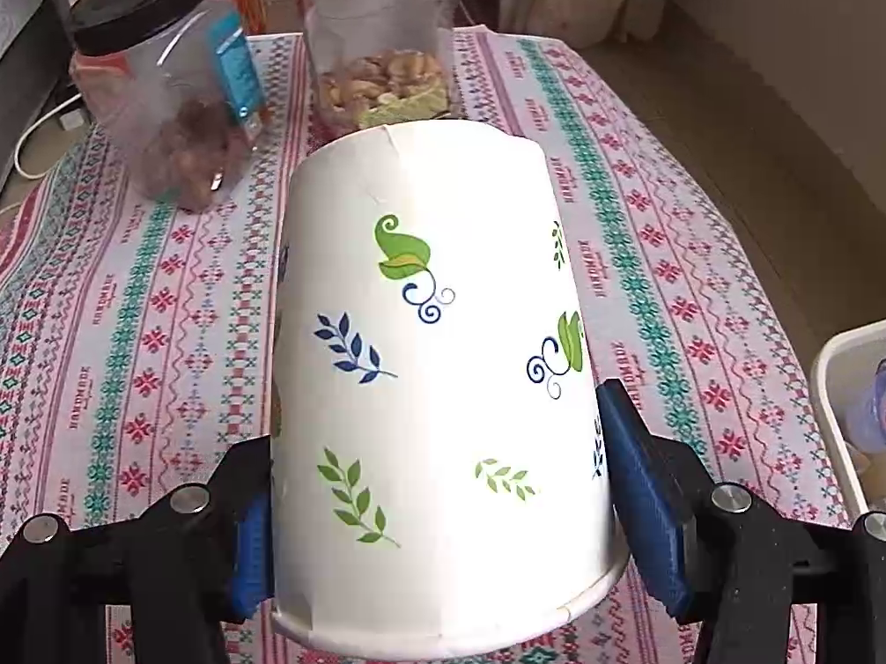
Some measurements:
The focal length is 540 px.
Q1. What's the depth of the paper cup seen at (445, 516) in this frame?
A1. ~7.3 centimetres

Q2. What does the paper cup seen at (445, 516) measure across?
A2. ~5.7 centimetres

